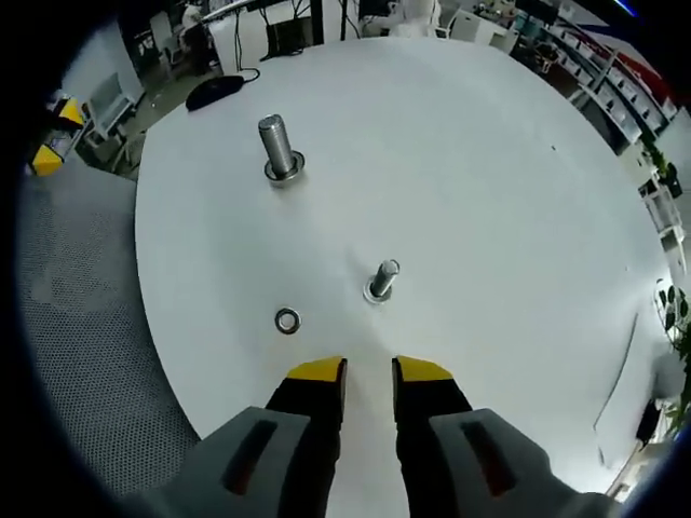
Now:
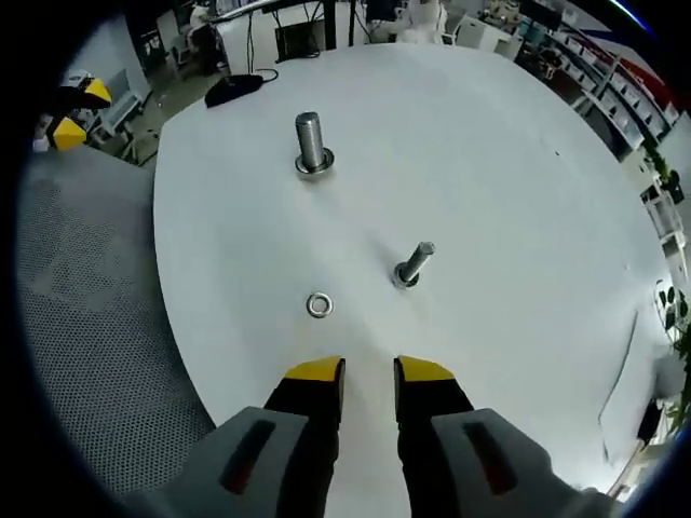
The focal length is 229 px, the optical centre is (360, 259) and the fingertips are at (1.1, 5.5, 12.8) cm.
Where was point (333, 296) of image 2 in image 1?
[300, 311]
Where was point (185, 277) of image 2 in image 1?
[163, 289]
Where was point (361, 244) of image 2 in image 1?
[331, 254]
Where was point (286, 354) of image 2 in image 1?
[261, 369]
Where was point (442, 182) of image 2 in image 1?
[425, 182]
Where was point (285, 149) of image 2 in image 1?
[257, 153]
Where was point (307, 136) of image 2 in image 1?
[272, 141]
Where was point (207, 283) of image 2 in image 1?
[183, 295]
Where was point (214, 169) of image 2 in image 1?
[190, 176]
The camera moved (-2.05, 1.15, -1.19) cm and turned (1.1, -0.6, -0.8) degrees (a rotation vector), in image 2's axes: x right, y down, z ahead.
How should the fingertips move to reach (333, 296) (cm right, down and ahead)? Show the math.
Same point in image 1: (300, 311)
Lens distortion: small
Without the rotation = (300, 311) rotated by (-1.1, 0.6, 0.8) degrees = (302, 315)
Parallax in x = 302 - 333 = -31 px
Pixels from centre = 302 - 360 = -58 px
Depth = (focal length × move right - pixels from centre × move ahead) / parallax = (229 × (-2.05) - (-58) × (-1.19)) / (-31) = (-469.45 - 69.02) / (-31) = -538.47 / (-31) = 17.4 cm
Right of the camera = (x - centre x) × depth / focal length = (333 - 360) × 17.4 / 229 = -2.1 cm
Down from the camera = (y - centre y) × depth / focal length = (296 - 259) × 17.4 / 229 = 2.8 cm
From the fingertips = (right, down, depth) - fingertips = (-2.1, 2.8, 17.4) - (1.1, 5.5, 12.8) = (-3.2, -2.7, 4.6) cm
Would closing now pinch that exact spot? no
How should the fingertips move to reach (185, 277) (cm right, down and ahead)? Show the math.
Same point in image 1: (163, 289)
Lens distortion: too large to triangulate
Depth by eye ≈ 16.8 cm
Right of the camera ≈ -16.5 cm
Down from the camera ≈ 1.8 cm
From the fingertips = (right, down, depth) - fingertips = (-16.5, 1.8, 16.8) - (1.1, 5.5, 12.8) = (-17.6, -3.7, 4.0) cm
Would closing now pinch that exact spot? no
